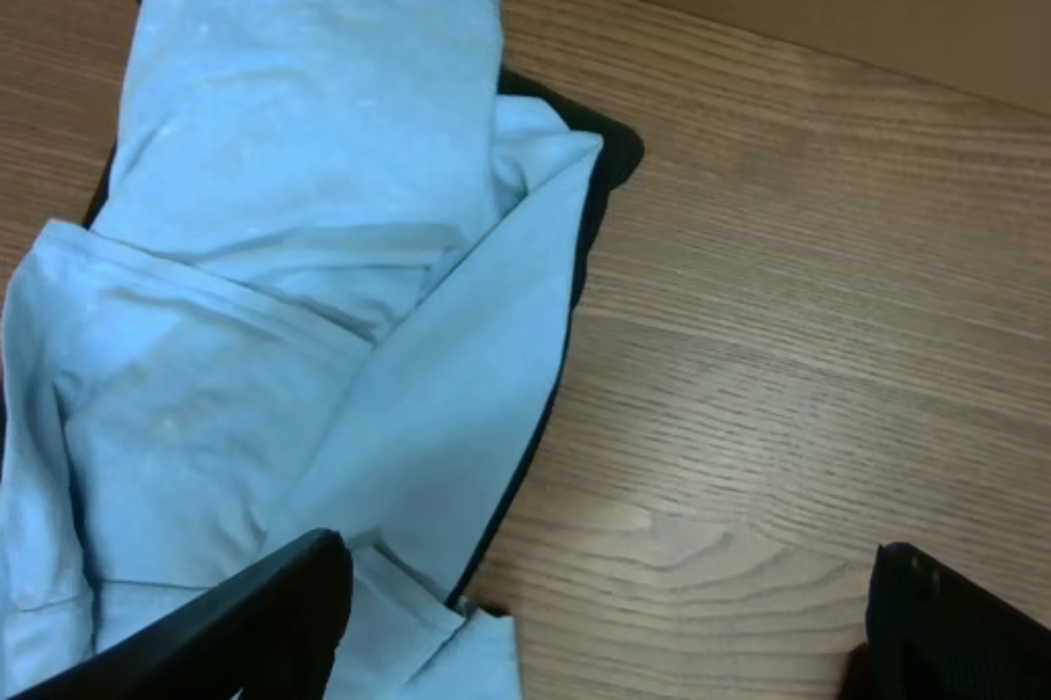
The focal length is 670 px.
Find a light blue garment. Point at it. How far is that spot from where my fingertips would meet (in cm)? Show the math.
Where the fingertips would meet: at (607, 568), depth ≈ 9.5 cm
Light blue garment: at (280, 341), depth ≈ 28.7 cm
Forward = object depth - fingertip depth = 28.7 - 9.5 = 19.2 cm
Right of the fingertips ≈ -14.3 cm
Down from the fingertips ≈ -3.0 cm
Distance = sqrt(forward^2 + right^2 + down^2) = sqrt(19.2^2 + (-14.3)^2 + (-3.0)^2) = 24.1 cm
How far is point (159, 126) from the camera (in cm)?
31.0
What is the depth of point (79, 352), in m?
0.285
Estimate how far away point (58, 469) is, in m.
0.263
